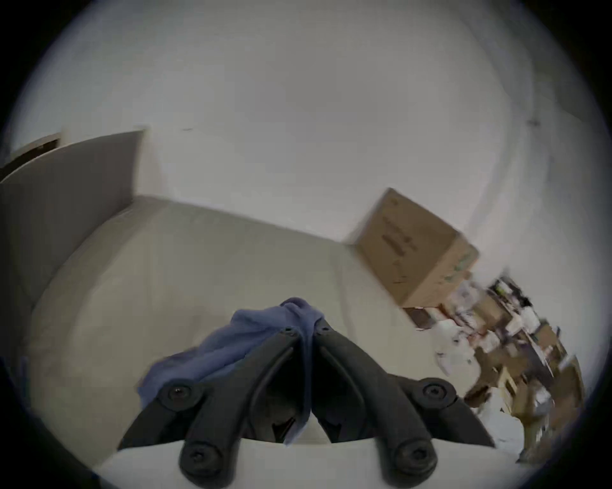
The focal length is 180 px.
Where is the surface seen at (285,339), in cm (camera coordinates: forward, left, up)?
(8.4, 1.1, -4.8)

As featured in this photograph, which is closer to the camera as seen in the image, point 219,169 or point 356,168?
point 219,169

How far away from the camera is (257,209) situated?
3.217ft

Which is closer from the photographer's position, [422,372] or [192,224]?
[422,372]

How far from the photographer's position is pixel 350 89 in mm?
702

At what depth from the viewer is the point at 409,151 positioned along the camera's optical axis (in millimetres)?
962

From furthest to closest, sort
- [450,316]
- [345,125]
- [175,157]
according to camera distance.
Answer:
1. [450,316]
2. [345,125]
3. [175,157]

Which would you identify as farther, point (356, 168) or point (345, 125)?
point (356, 168)

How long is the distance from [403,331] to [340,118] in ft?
3.585

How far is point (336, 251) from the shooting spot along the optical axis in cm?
110.3

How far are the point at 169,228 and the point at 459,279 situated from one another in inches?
64.05

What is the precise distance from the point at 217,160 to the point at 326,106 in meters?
0.619

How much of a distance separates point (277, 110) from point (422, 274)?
1071mm

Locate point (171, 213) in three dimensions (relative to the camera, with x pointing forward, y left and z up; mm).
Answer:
(704, 647, 152)

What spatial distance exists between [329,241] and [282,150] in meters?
0.636

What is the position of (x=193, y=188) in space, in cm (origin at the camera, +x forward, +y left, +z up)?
(81.2, 59.4, 30.1)

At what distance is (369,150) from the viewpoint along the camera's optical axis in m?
0.927

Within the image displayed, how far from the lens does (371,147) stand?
0.919 meters

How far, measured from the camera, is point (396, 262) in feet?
3.079

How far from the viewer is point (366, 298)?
0.799m

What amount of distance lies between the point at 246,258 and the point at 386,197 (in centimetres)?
96.0

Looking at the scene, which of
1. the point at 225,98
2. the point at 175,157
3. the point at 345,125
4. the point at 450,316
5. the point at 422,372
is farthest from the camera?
the point at 450,316

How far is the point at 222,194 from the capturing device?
2.882 ft
